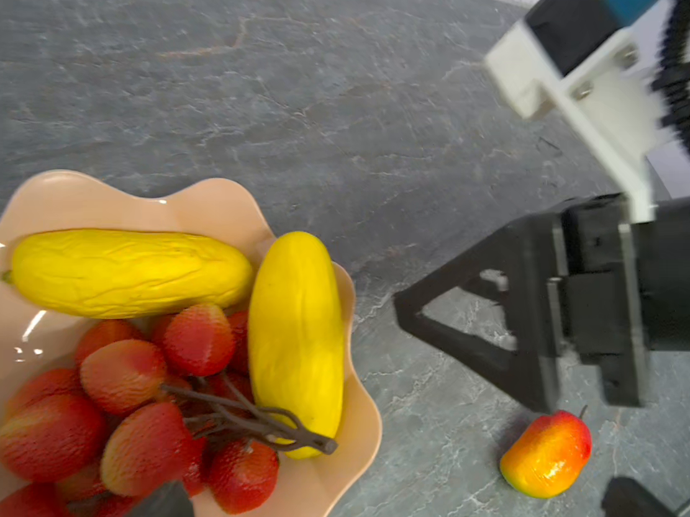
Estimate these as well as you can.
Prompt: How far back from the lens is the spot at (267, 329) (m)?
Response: The spot at (267, 329) sits about 0.239 meters away.

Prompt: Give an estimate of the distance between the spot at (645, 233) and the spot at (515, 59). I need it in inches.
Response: About 3.2 inches.

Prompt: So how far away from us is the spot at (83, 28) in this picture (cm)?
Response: That's 39.3 centimeters.

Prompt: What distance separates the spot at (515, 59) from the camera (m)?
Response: 0.166 meters, roughly.

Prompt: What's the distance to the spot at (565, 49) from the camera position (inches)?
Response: The camera is 6.1 inches from the spot at (565, 49).

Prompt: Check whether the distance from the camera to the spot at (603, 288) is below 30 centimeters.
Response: Yes.

